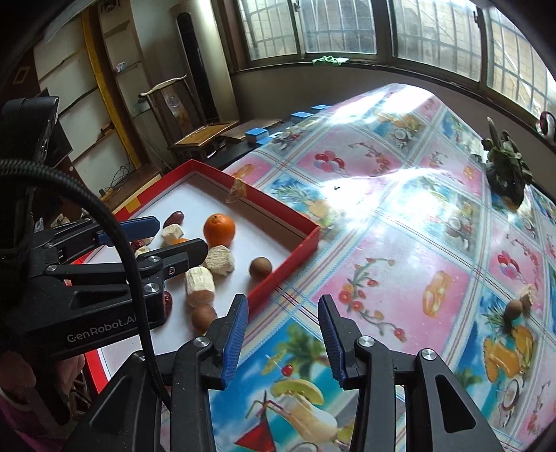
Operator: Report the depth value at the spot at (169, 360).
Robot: 7 cm
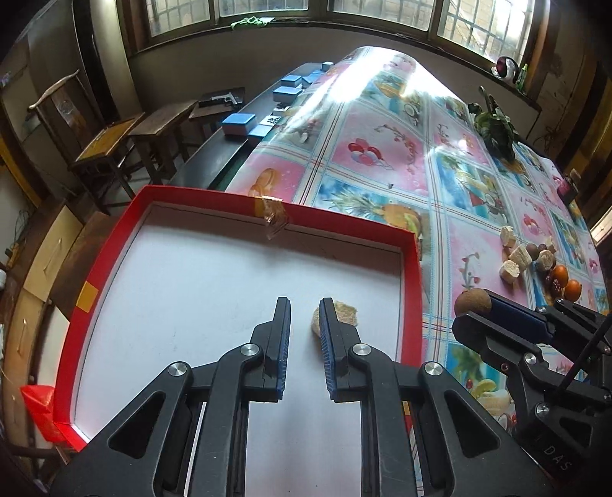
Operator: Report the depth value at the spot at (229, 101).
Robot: 93 cm
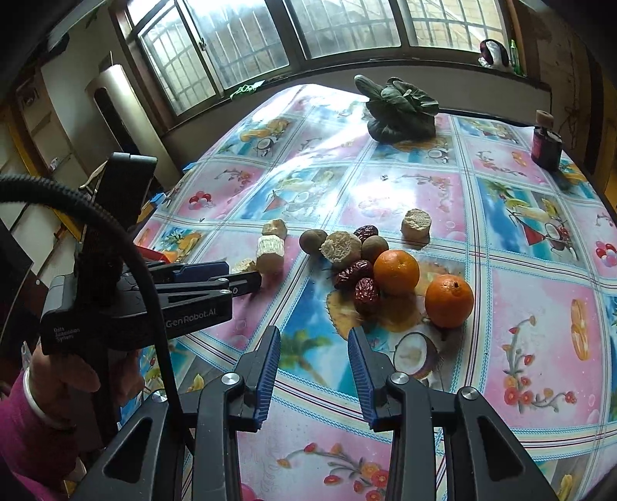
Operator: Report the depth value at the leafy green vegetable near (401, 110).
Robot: 30 cm
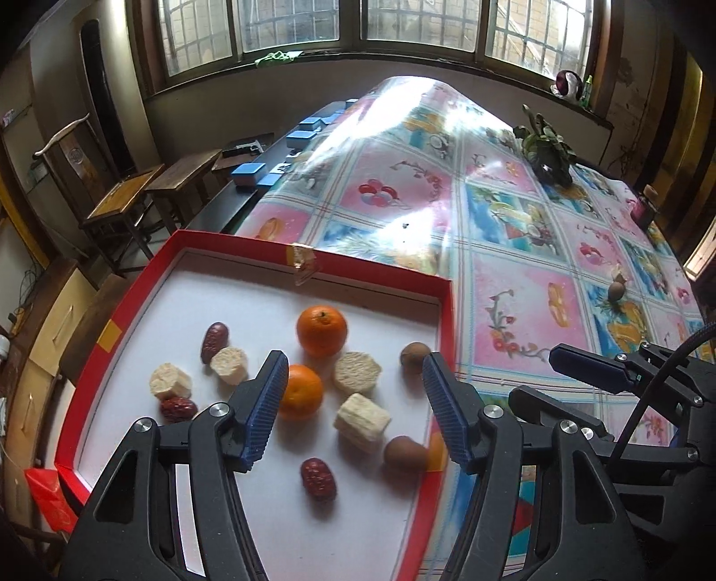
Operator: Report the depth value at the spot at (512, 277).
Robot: 24 cm
